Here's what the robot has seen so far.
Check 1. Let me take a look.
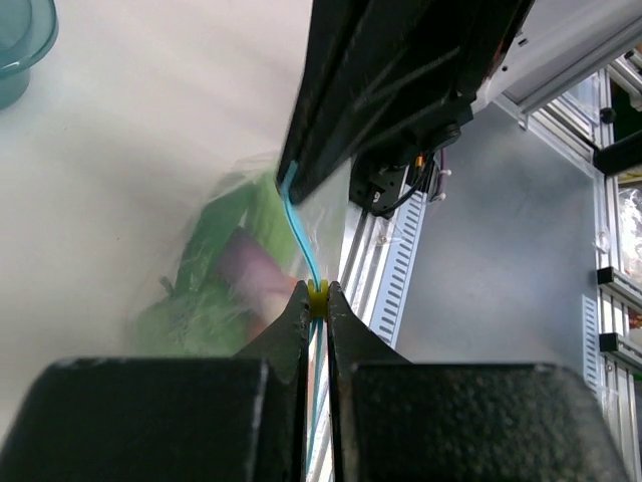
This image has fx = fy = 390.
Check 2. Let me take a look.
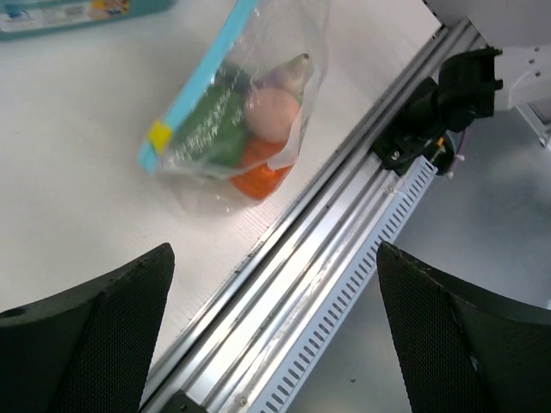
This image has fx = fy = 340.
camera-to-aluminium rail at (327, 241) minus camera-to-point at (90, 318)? 14.7 in
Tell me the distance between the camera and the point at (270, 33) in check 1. 20.3 in
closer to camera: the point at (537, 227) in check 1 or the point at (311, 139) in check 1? the point at (311, 139) in check 1
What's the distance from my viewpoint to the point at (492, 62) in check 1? 5.6 in
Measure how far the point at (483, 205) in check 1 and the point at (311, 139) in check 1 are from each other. 20.9 in
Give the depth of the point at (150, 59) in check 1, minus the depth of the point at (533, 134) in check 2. -10.5 in
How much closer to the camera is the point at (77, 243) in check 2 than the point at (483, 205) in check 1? 10.1 in
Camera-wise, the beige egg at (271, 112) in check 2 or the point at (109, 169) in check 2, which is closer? the beige egg at (271, 112) in check 2
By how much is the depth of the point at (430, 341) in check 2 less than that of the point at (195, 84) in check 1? 13.4 in
